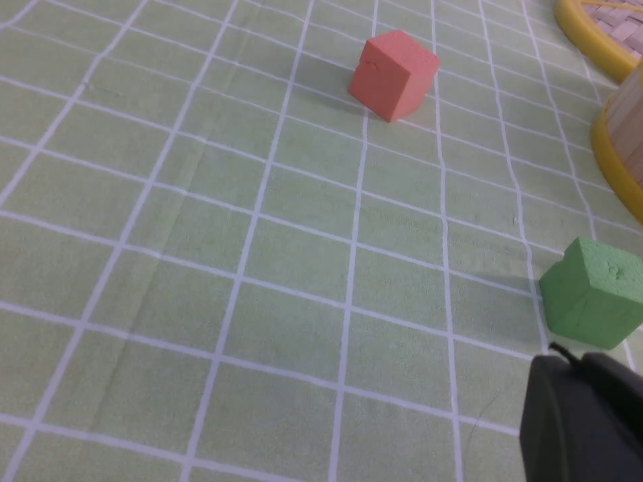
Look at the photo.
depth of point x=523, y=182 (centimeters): 37
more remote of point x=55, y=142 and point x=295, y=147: point x=295, y=147
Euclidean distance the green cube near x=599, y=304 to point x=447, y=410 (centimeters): 9
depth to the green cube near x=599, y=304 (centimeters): 27
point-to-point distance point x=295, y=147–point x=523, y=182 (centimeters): 14
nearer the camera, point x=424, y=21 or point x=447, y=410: point x=447, y=410
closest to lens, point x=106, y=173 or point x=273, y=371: point x=273, y=371
